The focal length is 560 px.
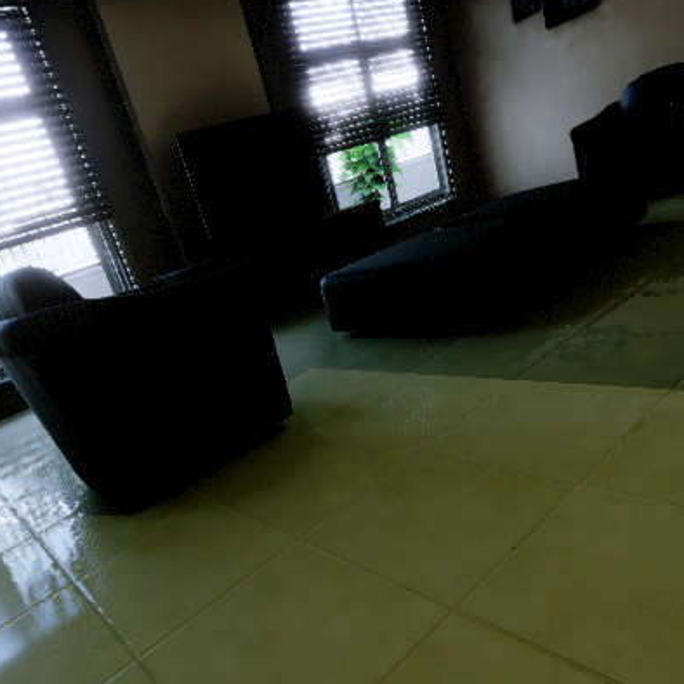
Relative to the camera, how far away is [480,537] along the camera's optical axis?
1.27m

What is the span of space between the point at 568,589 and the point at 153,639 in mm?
905

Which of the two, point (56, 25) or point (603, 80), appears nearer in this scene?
point (56, 25)

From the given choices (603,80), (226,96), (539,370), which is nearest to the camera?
(539,370)

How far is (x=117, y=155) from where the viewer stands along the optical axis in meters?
4.50

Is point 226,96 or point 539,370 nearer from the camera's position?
point 539,370

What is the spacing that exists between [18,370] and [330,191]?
464 cm

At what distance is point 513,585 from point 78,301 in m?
1.39

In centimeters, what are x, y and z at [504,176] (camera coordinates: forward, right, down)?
(740, 192, -193)

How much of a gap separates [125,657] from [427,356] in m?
1.84

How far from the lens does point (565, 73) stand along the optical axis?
6575 mm

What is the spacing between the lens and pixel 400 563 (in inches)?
49.0

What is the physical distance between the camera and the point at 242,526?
61.8 inches

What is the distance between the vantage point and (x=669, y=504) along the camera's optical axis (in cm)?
124

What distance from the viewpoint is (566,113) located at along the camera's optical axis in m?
6.69

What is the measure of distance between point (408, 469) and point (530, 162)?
627 centimetres

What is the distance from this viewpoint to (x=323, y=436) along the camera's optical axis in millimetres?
2055

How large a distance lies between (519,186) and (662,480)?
6482mm

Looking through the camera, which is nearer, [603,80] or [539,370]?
[539,370]

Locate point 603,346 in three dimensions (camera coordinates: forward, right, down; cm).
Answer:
(219, 95, 4)

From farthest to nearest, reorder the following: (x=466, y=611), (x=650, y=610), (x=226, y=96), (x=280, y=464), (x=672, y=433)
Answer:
(x=226, y=96) → (x=280, y=464) → (x=672, y=433) → (x=466, y=611) → (x=650, y=610)

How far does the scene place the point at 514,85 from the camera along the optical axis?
6.97 metres

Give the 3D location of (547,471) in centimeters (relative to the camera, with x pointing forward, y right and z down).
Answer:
(147, 53, 35)
